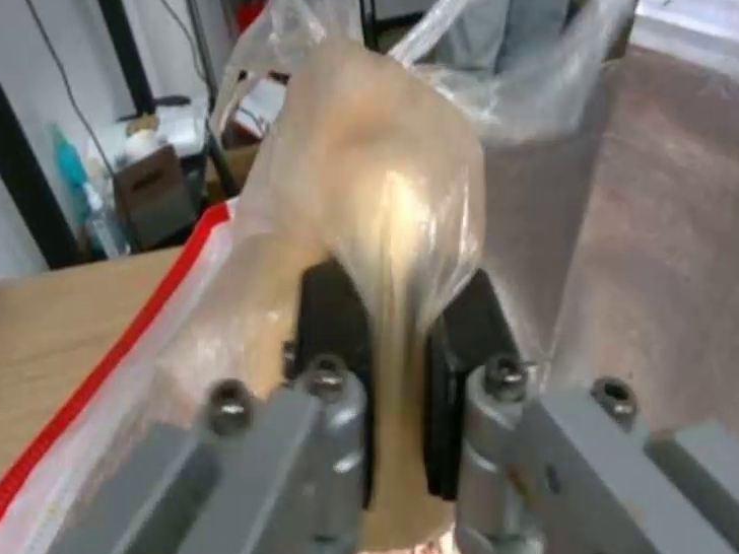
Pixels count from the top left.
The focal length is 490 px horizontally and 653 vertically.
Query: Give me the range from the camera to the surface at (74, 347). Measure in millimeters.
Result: It's about 578mm away.
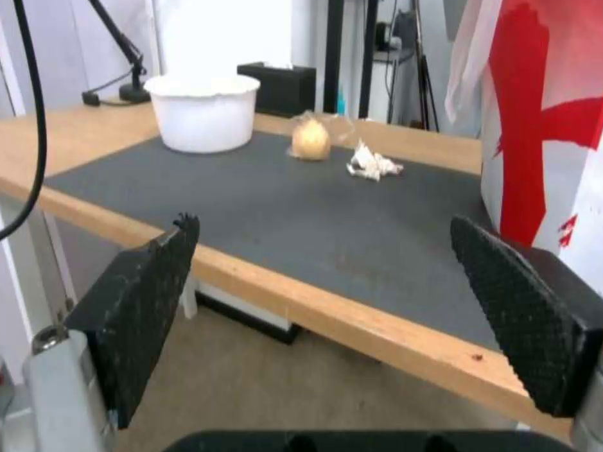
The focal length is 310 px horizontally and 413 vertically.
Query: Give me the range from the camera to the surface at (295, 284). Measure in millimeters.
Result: It's about 354mm away.
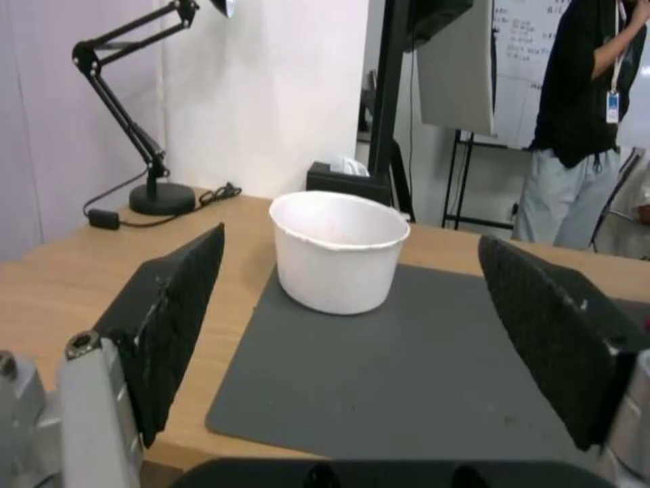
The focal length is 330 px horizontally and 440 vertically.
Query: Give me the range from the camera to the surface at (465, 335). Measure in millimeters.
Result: It's about 482mm away.
